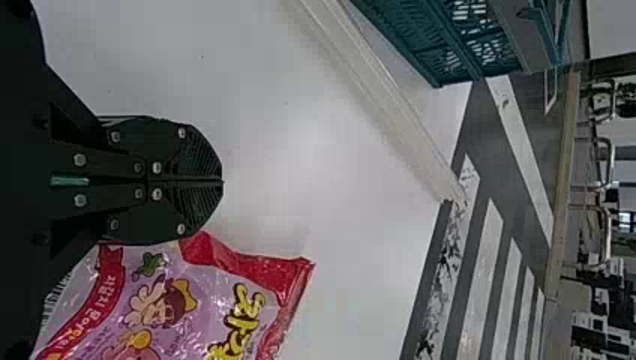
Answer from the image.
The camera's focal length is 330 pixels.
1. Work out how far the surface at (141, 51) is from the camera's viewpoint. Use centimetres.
20.8 cm
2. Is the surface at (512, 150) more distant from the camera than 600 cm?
No
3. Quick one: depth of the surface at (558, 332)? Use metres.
5.541 m
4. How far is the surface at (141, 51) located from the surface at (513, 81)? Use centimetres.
420.6 cm
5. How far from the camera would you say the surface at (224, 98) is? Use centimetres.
24.9 cm
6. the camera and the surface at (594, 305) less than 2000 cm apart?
Yes
